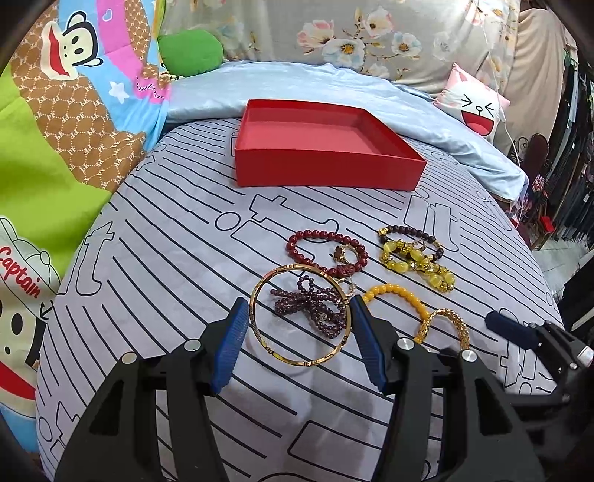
Operator: Okay, point column 405, row 256 versus point column 355, row 361: which one's closer to the camera?
Robot: Point column 355, row 361
Operator: Is the grey striped bedsheet at column 167, row 241 less than 13 centimetres away from where the picture was taken? Reply YES or NO.
Robot: NO
Operator: Does the gap between the lens and the shallow red box at column 327, row 163 exceed 10 centimetres? Reply YES or NO.
Robot: YES
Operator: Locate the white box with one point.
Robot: I can't see the white box here.
